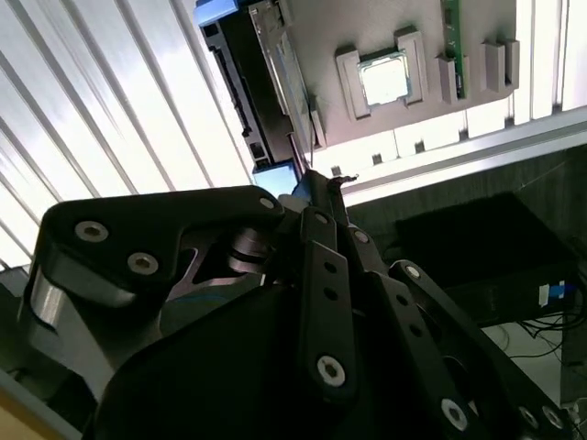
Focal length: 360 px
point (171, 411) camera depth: 0.054 metres.
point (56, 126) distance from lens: 0.329 metres.
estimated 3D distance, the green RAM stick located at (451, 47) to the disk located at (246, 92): 0.189 metres.
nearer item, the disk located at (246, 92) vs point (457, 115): The disk located at (246, 92).
